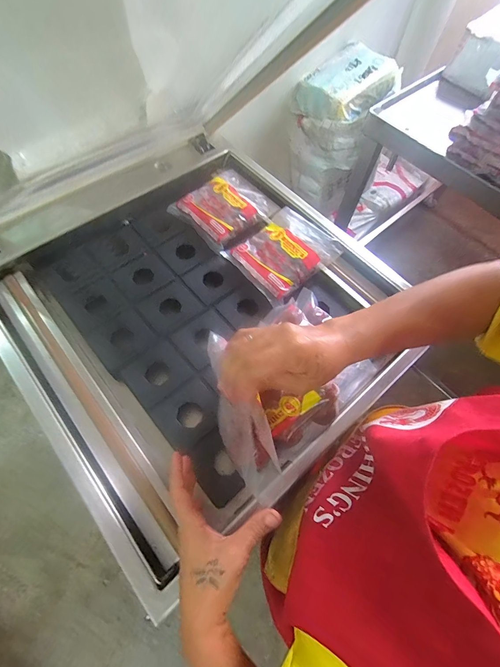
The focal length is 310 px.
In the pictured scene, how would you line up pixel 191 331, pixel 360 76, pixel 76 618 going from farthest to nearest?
pixel 360 76 → pixel 76 618 → pixel 191 331

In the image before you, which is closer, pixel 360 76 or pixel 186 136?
pixel 186 136

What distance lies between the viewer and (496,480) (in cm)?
18.7

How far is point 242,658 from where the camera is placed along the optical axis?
0.850 ft

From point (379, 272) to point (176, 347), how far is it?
0.371 m

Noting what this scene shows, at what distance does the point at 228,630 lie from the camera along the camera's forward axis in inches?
10.60

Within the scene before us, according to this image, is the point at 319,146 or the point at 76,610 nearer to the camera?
the point at 76,610

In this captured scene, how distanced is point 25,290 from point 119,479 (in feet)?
1.146

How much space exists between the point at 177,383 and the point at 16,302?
297 mm

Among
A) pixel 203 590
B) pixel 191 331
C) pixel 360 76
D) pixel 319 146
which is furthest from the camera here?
pixel 319 146

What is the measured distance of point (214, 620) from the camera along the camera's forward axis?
0.845 feet

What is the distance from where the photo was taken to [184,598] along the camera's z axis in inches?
11.01

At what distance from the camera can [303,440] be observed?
0.411m

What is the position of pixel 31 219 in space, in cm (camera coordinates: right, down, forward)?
(-38.4, -20.0, 54.9)

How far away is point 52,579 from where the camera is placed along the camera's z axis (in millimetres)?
958

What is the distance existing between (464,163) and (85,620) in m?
1.563

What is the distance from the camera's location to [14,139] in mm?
508

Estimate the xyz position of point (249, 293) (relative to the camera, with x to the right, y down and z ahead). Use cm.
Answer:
(-0.1, -6.8, 53.7)

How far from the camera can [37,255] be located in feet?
1.790

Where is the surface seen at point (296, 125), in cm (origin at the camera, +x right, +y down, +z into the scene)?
(18.1, -81.3, 123.1)

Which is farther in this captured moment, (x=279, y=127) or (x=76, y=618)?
(x=279, y=127)

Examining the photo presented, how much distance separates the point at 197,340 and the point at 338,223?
133.6cm

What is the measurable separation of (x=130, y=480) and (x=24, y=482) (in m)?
1.010
